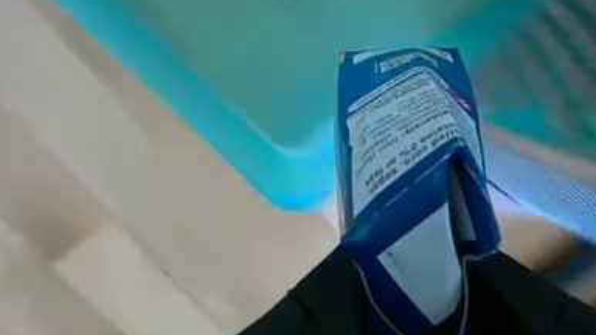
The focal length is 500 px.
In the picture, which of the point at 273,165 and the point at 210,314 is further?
the point at 210,314

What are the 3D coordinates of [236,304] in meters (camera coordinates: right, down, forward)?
(-0.037, 0.085, 0.320)

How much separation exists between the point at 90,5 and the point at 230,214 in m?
0.132

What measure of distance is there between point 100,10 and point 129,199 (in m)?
0.102

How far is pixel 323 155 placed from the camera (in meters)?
0.295

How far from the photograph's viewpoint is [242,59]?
0.915 ft

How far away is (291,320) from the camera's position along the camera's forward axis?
6.7 cm

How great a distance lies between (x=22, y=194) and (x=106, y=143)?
5.4 centimetres

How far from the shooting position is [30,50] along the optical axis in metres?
0.276

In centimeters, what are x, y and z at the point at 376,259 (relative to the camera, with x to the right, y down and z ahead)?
(1.3, 1.5, 8.1)

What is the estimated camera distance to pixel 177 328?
0.323 meters

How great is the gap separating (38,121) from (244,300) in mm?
152

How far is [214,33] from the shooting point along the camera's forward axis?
0.903ft

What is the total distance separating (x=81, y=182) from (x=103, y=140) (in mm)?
27

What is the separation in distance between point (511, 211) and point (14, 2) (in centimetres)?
29.9

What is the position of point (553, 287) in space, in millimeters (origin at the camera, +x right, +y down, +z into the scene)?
(39, 19, 73)

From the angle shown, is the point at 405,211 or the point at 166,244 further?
the point at 166,244

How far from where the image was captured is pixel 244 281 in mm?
316

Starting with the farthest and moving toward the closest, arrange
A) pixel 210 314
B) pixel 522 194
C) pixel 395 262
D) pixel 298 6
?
pixel 210 314 > pixel 298 6 > pixel 522 194 > pixel 395 262

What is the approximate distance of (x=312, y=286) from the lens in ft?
0.255

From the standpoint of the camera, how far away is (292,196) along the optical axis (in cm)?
30.1

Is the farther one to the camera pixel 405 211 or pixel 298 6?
pixel 298 6

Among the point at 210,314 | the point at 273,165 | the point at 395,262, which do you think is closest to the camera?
the point at 395,262
